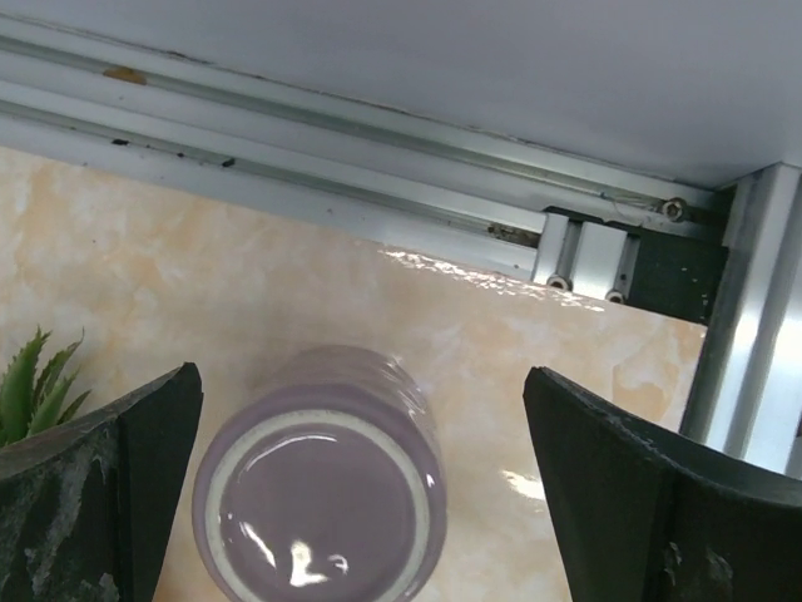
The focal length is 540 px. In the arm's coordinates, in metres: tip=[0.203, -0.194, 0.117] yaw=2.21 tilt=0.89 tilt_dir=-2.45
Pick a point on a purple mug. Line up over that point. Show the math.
Purple mug: at (320, 482)
Spot straight below the gripper: (380, 353)
Gap right in the image ~ -0.014 m
Gap up in the image ~ -0.034 m
Image right, in the arm's axes = (cos(yaw), sin(yaw)) = (cos(2.21), sin(2.21)) = (-0.597, 0.803)
Image up, in the arm's axes = (-sin(yaw), cos(yaw)) = (-0.803, -0.597)
Move = gap right * image right + gap up * image up = -0.014 * (-0.597, 0.803) + (-0.034) * (-0.803, -0.597) = (0.036, 0.009) m
New position = tip + move = (0.203, -0.194) + (0.036, 0.009) = (0.239, -0.185) m
Length of the move = sqrt(0.036**2 + 0.009**2) = 0.037 m
Already lined up (within 0.02 m)? 0.037 >= 0.02, so no
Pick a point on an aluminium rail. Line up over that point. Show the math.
Aluminium rail: at (347, 188)
Spot straight below the gripper: (380, 353)
Gap right in the image ~ -0.017 m
Gap up in the image ~ 0.080 m
Image right, in the arm's axes = (cos(yaw), sin(yaw)) = (cos(2.21), sin(2.21)) = (-0.597, 0.803)
Image up, in the arm's axes = (-sin(yaw), cos(yaw)) = (-0.803, -0.597)
Move = gap right * image right + gap up * image up = -0.017 * (-0.597, 0.803) + 0.080 * (-0.803, -0.597) = (-0.054, -0.061) m
New position = tip + move = (0.203, -0.194) + (-0.054, -0.061) = (0.149, -0.255) m
Length of the move = sqrt((-0.054)**2 + (-0.061)**2) = 0.081 m
Already lined up (within 0.02 m)? 0.081 >= 0.02, so no
